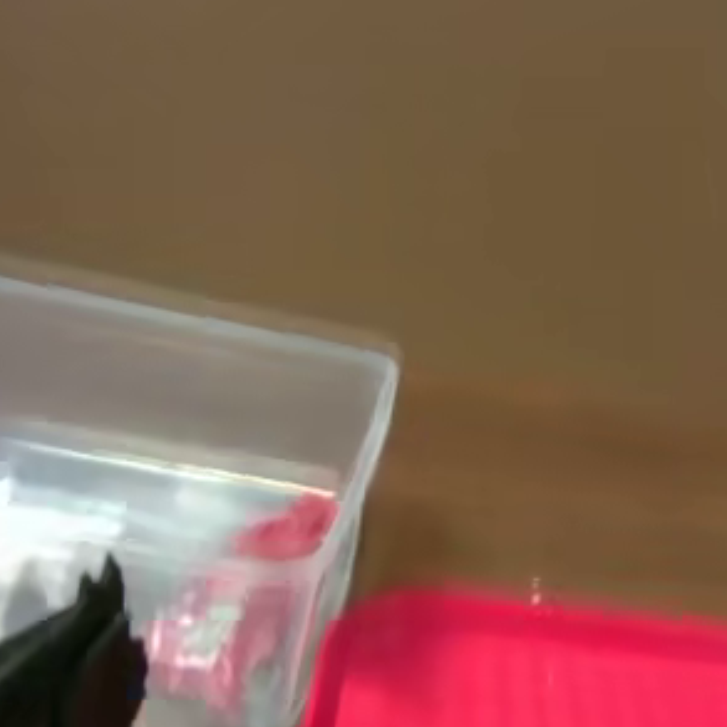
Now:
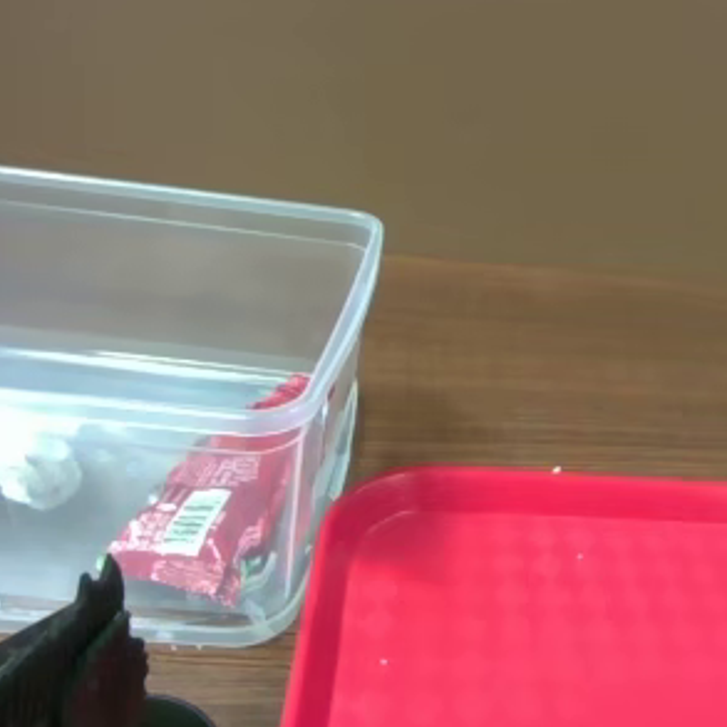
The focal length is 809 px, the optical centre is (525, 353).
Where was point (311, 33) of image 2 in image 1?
[345, 165]
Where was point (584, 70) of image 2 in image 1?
[590, 214]
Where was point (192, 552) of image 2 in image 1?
[206, 665]
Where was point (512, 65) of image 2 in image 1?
[525, 205]
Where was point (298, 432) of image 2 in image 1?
[312, 582]
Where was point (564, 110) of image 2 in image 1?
[569, 247]
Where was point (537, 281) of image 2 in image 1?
[533, 400]
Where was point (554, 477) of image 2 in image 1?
[536, 606]
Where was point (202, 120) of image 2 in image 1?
[238, 233]
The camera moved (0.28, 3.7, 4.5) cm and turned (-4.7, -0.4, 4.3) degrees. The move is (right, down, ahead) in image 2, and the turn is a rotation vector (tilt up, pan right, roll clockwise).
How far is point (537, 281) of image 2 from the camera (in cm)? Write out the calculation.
In image 1: (533, 400)
Lens distortion: small
Without the rotation = (533, 400) rotated by (4.7, 0.4, -4.3) degrees = (540, 333)
Parallax in y = 333 - 281 = 52 px
Pixels from centre = 333 - 353 = -20 px
Depth = (focal length * move down - pixels from centre * move ahead) / parallax = (809 * 3.7 - (-20) * 4.5) / 52 = (2993.3 - (-90)) / 52 = 3083.3 / 52 = 59.3 cm
